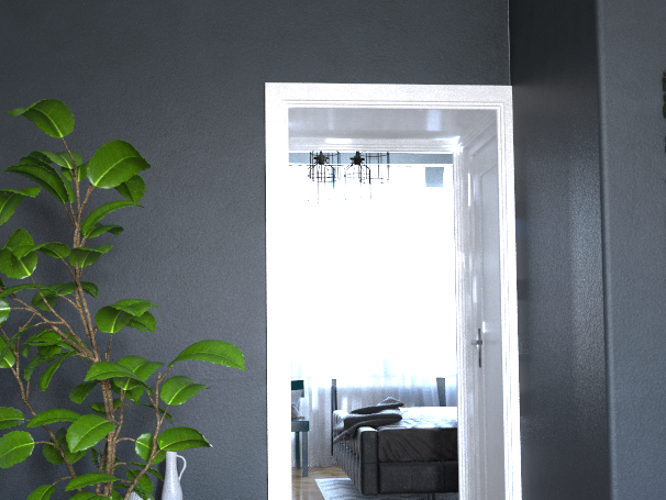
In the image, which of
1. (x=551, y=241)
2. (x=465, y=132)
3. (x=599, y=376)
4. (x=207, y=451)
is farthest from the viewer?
(x=465, y=132)

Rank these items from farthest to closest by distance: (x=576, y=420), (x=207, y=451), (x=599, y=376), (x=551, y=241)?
(x=207, y=451)
(x=551, y=241)
(x=576, y=420)
(x=599, y=376)

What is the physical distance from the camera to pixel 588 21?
353 centimetres

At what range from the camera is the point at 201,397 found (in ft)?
14.1

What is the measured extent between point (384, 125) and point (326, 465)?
452 cm

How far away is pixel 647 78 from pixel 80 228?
205cm

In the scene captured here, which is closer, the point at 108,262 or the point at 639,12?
the point at 639,12

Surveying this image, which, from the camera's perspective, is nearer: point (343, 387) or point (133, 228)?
point (133, 228)

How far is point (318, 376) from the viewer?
8.85 metres

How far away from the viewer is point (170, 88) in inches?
175

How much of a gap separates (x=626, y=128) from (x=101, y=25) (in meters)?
2.38

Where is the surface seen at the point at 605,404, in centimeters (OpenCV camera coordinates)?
(94, 53, 333)

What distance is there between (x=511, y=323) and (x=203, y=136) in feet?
5.35

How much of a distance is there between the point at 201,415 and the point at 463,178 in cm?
207

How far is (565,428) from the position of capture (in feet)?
12.3

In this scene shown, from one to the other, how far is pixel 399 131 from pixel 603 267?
2.09 meters

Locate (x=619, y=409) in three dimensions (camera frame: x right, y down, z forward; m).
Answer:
(0.98, 0.54, 3.30)

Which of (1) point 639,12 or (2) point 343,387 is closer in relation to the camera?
(1) point 639,12

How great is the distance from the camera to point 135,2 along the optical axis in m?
4.46

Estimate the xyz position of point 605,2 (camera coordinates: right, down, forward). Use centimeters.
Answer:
(95, -86, 345)

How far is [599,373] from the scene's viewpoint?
3387mm

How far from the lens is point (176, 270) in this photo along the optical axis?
171 inches

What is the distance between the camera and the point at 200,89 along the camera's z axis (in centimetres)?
444
